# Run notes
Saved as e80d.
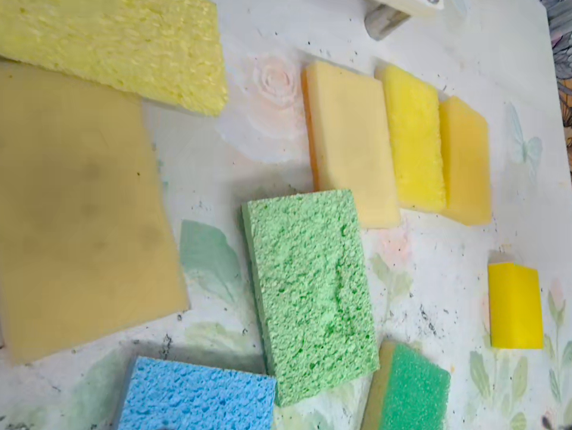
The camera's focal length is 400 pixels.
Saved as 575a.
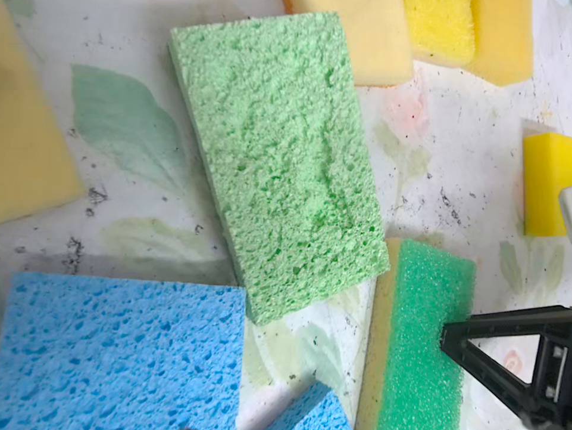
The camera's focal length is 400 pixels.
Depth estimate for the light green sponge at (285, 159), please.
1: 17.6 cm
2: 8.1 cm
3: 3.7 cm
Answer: 1
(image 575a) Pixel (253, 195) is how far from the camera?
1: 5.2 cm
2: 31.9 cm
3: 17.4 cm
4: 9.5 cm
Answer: 3
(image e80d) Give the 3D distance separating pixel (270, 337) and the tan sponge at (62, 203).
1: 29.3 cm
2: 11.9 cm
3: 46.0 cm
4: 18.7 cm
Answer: 2
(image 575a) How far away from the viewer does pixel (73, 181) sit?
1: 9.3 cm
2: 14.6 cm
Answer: 2
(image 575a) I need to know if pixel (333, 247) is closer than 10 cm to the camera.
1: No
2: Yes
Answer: 1
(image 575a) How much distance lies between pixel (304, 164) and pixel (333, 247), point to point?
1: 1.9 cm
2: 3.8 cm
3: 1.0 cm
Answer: 2
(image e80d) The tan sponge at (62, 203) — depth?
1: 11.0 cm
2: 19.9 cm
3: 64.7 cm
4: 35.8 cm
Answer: 2
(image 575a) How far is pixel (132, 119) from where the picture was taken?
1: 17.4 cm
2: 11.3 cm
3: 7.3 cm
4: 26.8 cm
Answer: 1
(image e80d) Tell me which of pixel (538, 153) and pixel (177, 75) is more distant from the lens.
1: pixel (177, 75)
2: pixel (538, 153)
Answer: 2
